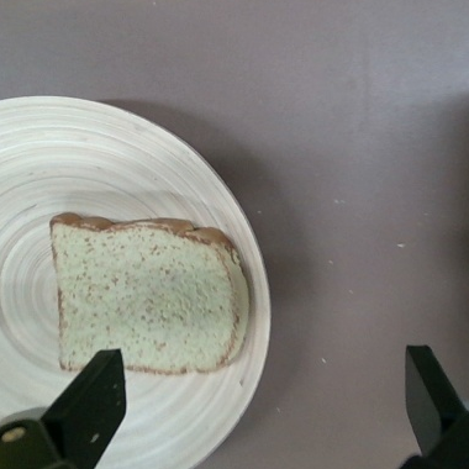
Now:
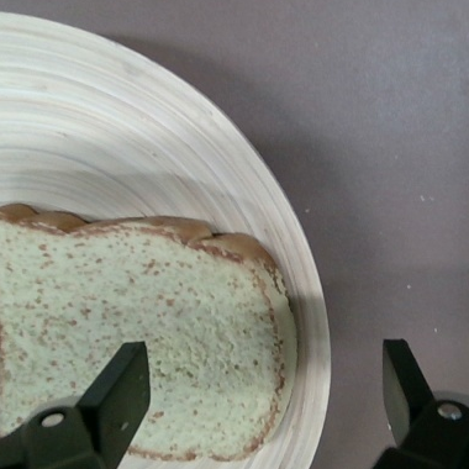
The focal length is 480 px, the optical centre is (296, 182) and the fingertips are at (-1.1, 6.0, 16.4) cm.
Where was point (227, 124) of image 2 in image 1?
[198, 159]
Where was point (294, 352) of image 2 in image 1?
[246, 300]
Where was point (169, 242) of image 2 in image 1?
[166, 233]
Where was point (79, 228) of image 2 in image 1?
[109, 227]
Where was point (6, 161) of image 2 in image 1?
[61, 185]
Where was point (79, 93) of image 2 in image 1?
[107, 142]
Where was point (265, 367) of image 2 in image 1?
[227, 310]
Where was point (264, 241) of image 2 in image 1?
[226, 231]
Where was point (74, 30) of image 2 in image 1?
[103, 105]
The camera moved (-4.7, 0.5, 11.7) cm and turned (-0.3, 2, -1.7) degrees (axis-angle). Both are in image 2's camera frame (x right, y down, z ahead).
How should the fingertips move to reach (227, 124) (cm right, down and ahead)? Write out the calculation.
Same point in image 1: (198, 159)
Lens distortion: small
With the camera's turn undone = (198, 159) rotated by (0.3, -2, 1.7) degrees = (181, 153)
Parallax in x = 181 - 227 = -46 px
Pixels from centre = 181 - 296 = -115 px
Depth = (focal length × move right - pixels from centre × move ahead) / parallax = (480 × (-4.7) - (-115) × 11.7) / (-46) = (-2256 - (-1345.5)) / (-46) = -910.5 / (-46) = 19.8 cm
Right of the camera = (x - centre x) × depth / focal length = (227 - 296) × 19.8 / 480 = -2.8 cm
Down from the camera = (y - centre y) × depth / focal length = (124 - 182) × 19.8 / 480 = -2.4 cm
From the fingertips = (right, down, depth) - fingertips = (-2.8, -2.4, 19.8) - (-1.1, 6.0, 16.4) = (-1.7, -8.4, 3.4) cm
Between the fingers? no
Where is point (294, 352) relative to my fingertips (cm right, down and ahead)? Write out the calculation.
Same point in image 1: (246, 300)
Lens distortion: small
With the camera's turn undone = (246, 300) rotated by (0.3, -2, 1.7) degrees = (226, 296)
Parallax in x = 226 - 294 = -68 px
Pixels from centre = 226 - 296 = -70 px
Depth = (focal length × move right - pixels from centre × move ahead) / parallax = (480 × (-4.7) - (-70) × 11.7) / (-68) = (-2256 - (-819)) / (-68) = -1437 / (-68) = 21.1 cm
Right of the camera = (x - centre x) × depth / focal length = (294 - 296) × 21.1 / 480 = -0.1 cm
Down from the camera = (y - centre y) × depth / focal length = (352 - 182) × 21.1 / 480 = 7.5 cm
From the fingertips = (right, down, depth) - fingertips = (-0.1, 7.5, 21.1) - (-1.1, 6.0, 16.4) = (1.0, 1.5, 4.7) cm
Between the fingers? no
